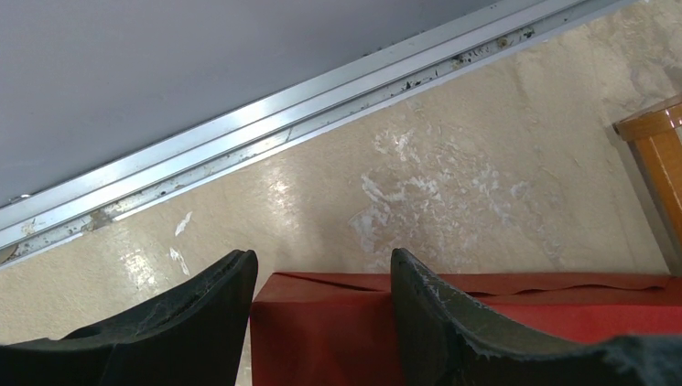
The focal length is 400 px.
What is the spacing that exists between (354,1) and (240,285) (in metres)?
0.150

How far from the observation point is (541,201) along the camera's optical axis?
8.94 inches

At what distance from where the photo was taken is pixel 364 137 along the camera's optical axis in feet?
0.734

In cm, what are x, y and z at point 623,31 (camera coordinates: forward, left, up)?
(23.5, -17.1, 9.8)

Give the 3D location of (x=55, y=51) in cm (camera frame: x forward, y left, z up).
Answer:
(14.2, 10.4, 5.2)

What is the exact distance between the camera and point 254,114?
0.244 m

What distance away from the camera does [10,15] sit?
4.73 inches

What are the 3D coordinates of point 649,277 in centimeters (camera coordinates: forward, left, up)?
(22.1, -17.5, -4.8)

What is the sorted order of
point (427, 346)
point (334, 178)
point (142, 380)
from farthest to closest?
point (334, 178) → point (427, 346) → point (142, 380)

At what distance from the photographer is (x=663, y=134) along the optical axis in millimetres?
206

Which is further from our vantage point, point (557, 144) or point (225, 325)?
point (557, 144)

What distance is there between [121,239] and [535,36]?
0.892 feet

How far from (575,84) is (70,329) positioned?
31.7 centimetres

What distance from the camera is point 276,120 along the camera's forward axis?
242 millimetres

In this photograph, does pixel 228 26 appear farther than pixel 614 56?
No

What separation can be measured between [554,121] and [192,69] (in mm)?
203

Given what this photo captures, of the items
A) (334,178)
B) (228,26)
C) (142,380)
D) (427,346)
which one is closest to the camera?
(142,380)

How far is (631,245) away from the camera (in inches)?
9.01

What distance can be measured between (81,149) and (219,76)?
0.307 ft

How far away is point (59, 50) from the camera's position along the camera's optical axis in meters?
0.143

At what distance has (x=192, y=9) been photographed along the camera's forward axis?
15.1cm

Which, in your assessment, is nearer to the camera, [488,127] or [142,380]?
[142,380]

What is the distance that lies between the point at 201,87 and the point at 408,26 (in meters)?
0.131
